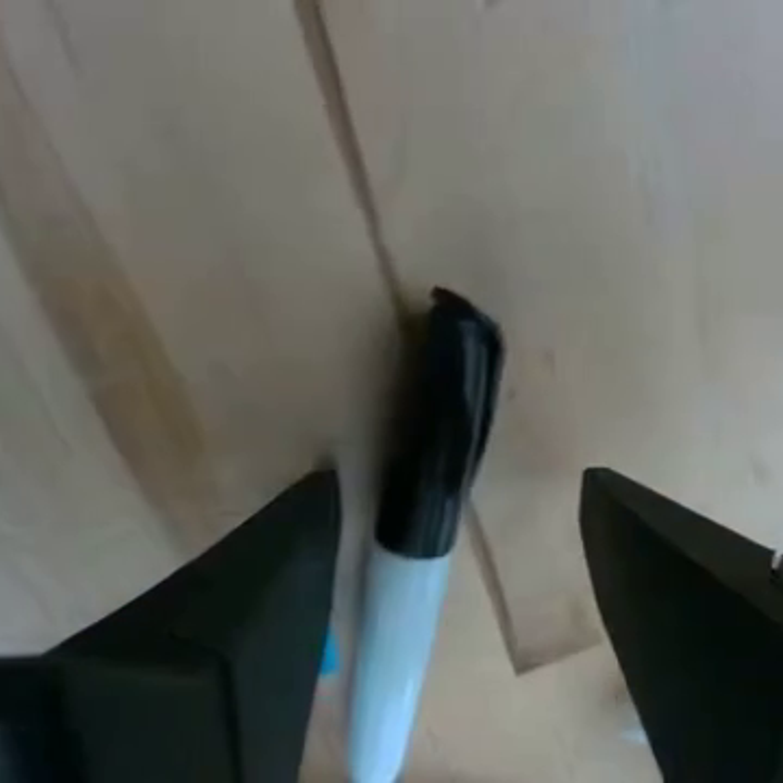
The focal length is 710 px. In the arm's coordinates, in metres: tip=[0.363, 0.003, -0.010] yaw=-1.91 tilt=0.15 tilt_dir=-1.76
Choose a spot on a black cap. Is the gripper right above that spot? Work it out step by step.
Black cap: pixel (427, 470)
Going straight down, the gripper lands at: (473, 505)
Error right in the image ≈ -0.009 m
Error up in the image ≈ 0.010 m
Image right, in the arm's axes = (cos(yaw), sin(yaw)) = (cos(-1.91), sin(-1.91)) = (-0.333, -0.943)
Image up, in the arm's axes = (-sin(yaw), cos(yaw)) = (0.943, -0.333)
Move = error right × image right + error up × image up = -0.009 × (-0.333, -0.943) + 0.010 × (0.943, -0.333) = (0.012, 0.005) m
New position = tip + move = (0.363, 0.003) + (0.012, 0.005) = (0.375, 0.008) m
Length of the move = √(0.012² + 0.005²) = 0.013 m
Lined up (within 0.02 m)? 0.013 < 0.02, so yes
